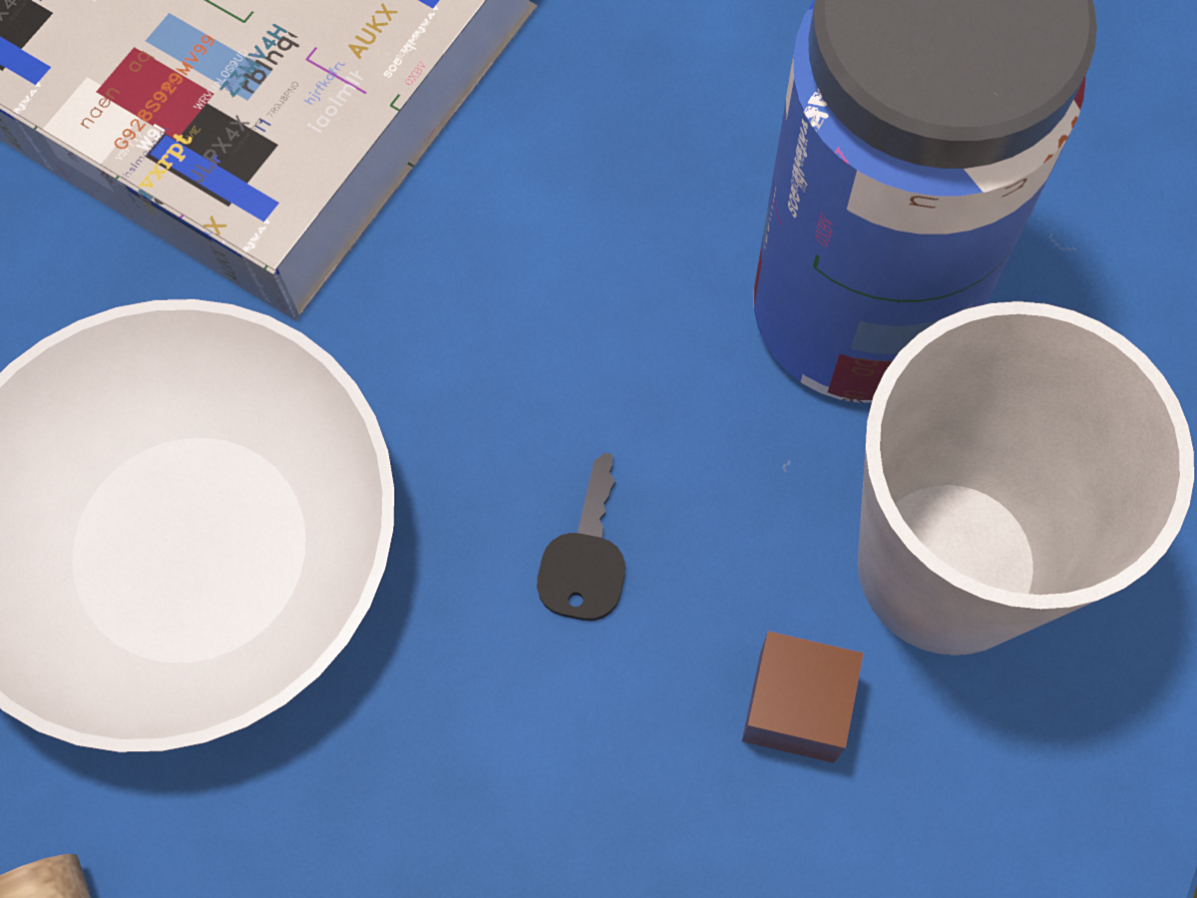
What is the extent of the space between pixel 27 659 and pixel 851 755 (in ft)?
0.705

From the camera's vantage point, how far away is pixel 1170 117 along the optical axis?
484mm

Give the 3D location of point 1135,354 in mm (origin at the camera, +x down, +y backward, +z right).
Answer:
(-21, -357, 119)

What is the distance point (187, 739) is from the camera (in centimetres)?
39.2

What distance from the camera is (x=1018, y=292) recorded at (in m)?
0.465

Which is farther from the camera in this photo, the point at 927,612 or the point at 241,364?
the point at 241,364

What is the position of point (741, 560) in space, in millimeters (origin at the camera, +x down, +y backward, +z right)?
(30, -440, 39)

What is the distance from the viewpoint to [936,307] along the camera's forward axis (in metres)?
0.391

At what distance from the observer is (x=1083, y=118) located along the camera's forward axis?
0.484 metres

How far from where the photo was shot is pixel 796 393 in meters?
0.456

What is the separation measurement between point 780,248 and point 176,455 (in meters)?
0.177

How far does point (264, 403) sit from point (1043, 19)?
0.752 feet

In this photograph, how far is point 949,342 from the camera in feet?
1.201

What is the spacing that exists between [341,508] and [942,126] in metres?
0.195

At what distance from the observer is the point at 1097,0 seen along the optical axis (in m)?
0.498

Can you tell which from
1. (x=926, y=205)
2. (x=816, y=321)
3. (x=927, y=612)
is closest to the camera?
(x=926, y=205)
